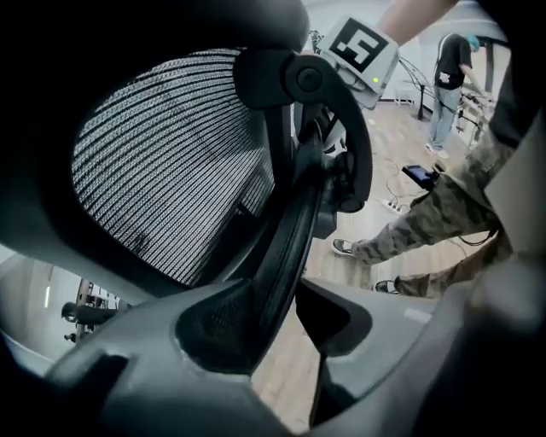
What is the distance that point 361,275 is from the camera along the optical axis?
707mm

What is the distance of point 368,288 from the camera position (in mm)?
643

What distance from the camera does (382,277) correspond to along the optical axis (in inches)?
25.07

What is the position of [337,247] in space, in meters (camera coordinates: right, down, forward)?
(0.452, 0.211, 0.843)

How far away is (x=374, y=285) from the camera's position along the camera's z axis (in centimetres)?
63.5

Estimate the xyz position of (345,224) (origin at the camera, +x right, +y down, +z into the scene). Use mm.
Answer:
(570, 61, 946)

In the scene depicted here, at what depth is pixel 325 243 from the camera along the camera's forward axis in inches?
36.53

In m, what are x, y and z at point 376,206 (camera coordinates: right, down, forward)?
(0.865, -0.086, 0.910)

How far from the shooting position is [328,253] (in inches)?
34.52

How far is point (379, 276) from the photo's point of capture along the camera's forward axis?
25.62 inches

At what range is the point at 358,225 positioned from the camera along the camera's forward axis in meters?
0.896

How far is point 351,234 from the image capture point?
88.3 centimetres

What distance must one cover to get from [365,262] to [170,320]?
0.940 m
